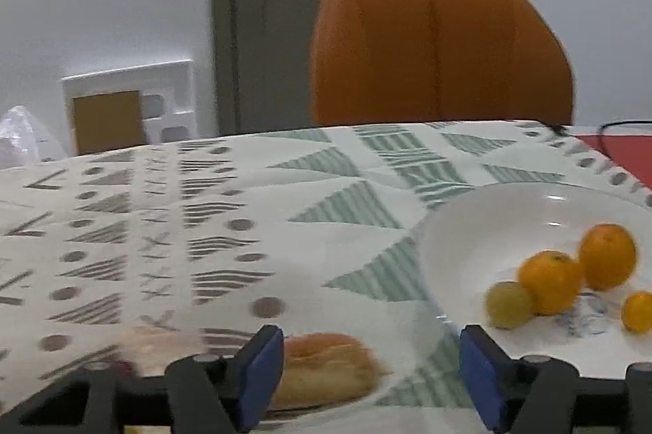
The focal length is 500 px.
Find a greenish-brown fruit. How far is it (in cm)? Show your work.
Location: (508, 305)
Opposite edges: (501, 281), (513, 329)
Span in pixels = sqrt((513 - 501)**2 + (329 - 281)**2) = 49 px
True span ~ 2.7 cm
Distance from the camera = focal length * true span / span in pixels = 500 * 2.7 / 49 = 27.6 cm
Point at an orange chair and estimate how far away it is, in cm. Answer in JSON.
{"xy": [438, 49], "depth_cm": 79.8}
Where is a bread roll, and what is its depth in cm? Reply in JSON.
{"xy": [320, 370], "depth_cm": 22.9}
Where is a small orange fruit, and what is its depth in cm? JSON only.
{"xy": [642, 310], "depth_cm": 25.6}
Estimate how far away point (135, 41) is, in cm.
143.2
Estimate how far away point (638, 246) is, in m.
0.317
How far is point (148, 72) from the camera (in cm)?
147.3
